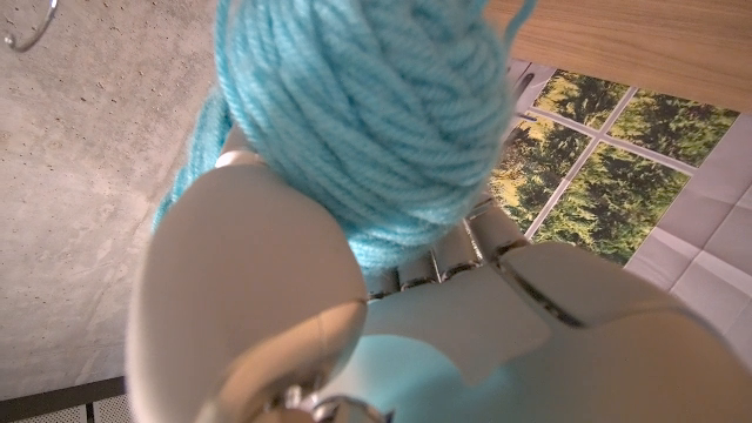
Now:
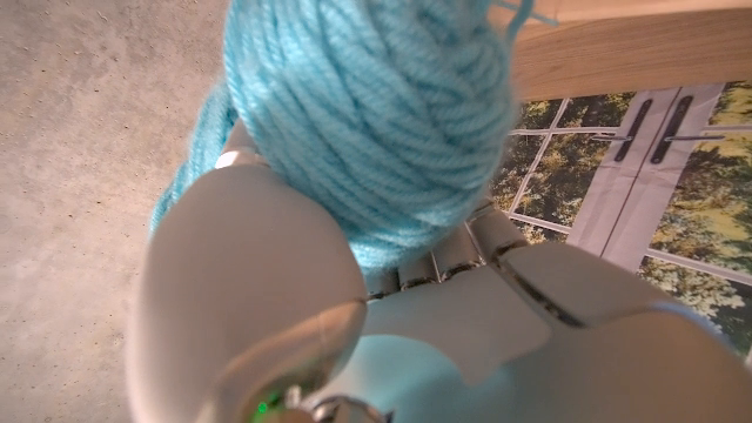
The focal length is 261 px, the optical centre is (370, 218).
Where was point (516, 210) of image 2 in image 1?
hidden
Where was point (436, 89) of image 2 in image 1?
moved
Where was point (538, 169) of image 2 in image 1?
hidden
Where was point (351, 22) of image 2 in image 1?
moved
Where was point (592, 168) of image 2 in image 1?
hidden
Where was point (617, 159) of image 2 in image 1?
hidden
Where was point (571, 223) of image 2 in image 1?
hidden
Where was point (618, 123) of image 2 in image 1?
hidden
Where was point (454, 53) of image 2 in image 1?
moved
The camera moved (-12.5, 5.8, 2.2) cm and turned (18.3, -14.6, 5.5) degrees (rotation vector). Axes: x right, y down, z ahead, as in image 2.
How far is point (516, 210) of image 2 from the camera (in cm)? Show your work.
In image 1: hidden, so can't triangulate
Estimated depth ≈ 56.7 cm
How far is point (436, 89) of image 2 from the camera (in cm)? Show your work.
In image 1: it moved, so can't triangulate
Estimated depth ≈ 6.8 cm
